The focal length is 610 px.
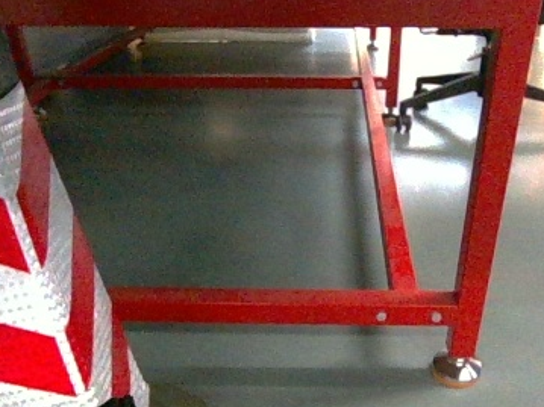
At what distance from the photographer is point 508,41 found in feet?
2.224

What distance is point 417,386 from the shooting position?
0.903 meters

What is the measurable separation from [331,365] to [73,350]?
0.498 metres

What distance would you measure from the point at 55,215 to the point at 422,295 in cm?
52.7

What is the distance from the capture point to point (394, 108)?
6.878ft

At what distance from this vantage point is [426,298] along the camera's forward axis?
34.29 inches

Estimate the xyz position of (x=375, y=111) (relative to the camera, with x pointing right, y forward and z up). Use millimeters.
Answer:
(290, 1719, 256)

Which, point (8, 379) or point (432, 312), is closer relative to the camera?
point (8, 379)

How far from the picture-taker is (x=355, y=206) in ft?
4.912

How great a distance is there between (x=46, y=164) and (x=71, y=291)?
123 mm

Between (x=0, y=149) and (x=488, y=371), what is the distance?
761 millimetres

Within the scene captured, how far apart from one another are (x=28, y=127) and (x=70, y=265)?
13.4 centimetres

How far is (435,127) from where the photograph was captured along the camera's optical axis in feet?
6.819

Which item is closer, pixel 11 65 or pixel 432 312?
pixel 11 65

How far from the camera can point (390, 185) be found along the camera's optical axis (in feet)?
4.082

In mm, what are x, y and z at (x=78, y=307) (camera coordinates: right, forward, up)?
(-191, 608, -104)

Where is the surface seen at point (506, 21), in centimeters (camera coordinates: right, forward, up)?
(25.6, 66.7, 19.8)

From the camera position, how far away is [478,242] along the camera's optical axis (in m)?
0.802

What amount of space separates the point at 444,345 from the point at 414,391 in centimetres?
12.8

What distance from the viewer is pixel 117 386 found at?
68.6 cm
